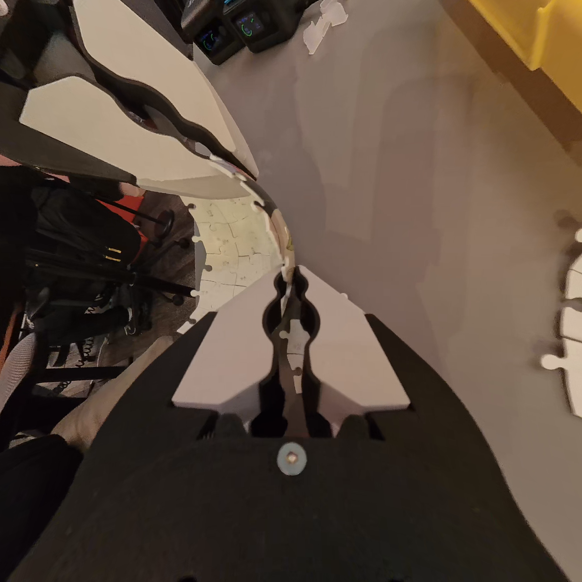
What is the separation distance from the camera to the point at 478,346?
0.110m

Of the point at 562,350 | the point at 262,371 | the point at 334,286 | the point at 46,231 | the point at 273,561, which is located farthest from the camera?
the point at 46,231

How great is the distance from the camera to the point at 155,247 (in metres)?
1.878

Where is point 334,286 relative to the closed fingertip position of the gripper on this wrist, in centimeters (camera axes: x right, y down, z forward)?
(2.8, 1.2, 0.7)

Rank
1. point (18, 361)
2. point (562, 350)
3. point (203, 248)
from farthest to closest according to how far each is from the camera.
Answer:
point (18, 361)
point (203, 248)
point (562, 350)

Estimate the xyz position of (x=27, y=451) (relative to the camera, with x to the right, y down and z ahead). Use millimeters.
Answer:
(-271, 165, 251)

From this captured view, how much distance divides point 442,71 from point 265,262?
159 mm

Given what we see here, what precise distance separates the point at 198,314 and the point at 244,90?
29.0cm

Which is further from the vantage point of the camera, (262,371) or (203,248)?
(203,248)

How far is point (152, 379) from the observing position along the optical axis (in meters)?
0.069

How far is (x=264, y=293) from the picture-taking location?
0.347 ft

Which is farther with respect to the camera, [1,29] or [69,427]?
[69,427]

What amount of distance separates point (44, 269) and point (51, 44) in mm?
1376

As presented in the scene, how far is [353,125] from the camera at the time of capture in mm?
179

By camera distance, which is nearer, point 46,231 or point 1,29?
point 1,29

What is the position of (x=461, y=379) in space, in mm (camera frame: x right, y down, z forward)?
(78, 40, 111)

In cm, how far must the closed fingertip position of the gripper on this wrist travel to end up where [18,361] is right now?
41.4

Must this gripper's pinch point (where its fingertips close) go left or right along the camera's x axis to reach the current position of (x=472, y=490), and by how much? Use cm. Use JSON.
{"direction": "right", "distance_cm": 3.6}

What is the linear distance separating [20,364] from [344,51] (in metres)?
0.505

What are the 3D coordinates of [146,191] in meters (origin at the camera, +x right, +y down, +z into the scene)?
(-1.327, -0.912, 2.243)

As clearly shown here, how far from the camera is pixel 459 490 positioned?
0.150 ft

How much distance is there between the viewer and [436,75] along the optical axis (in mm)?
149

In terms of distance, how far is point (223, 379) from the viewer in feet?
0.228

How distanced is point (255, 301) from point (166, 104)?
0.099 m

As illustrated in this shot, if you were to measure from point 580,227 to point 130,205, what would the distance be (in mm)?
2696

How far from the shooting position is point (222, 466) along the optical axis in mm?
48

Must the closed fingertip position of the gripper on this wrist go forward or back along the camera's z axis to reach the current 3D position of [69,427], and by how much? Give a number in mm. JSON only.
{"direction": "forward", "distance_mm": 171}
